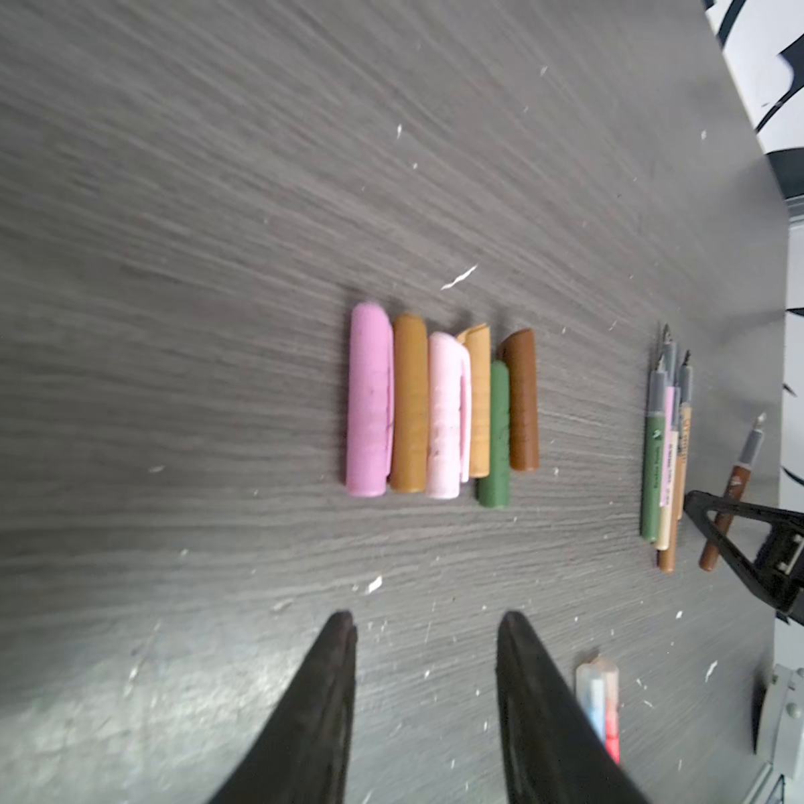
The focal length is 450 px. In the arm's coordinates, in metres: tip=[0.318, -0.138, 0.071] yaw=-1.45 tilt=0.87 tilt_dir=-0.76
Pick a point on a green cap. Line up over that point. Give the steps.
Green cap: pixel (500, 461)
Where the gripper would land: (286, 568)
Gap right in the picture: about 0.090 m
Gap up in the picture: about 0.024 m
Picture right, in the arm's axes = (cos(yaw), sin(yaw)) = (cos(-1.45), sin(-1.45)) = (0.121, -0.993)
Picture up, in the arm's axes = (-sin(yaw), cos(yaw)) = (0.993, 0.121)
Move = gap right * picture right + gap up * picture up = 0.090 * (0.121, -0.993) + 0.024 * (0.993, 0.121) = (0.035, -0.086) m
Goal = tip + move = (0.318, -0.138) + (0.035, -0.086) = (0.353, -0.224) m
Distance to move = sqrt(0.035^2 + (-0.086)^2) = 0.093 m
Already lined up (within 0.02 m)? 0.093 >= 0.02, so no
